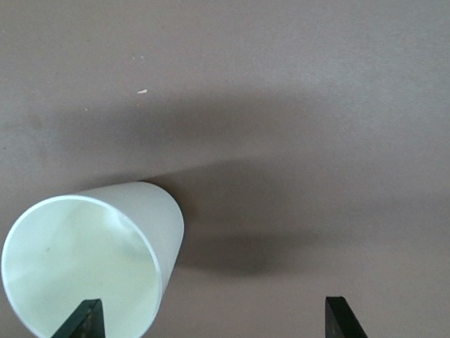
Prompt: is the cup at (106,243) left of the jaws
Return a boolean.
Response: True

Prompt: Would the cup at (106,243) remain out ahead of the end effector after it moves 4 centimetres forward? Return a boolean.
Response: True

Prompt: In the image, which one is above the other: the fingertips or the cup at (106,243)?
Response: The cup at (106,243)

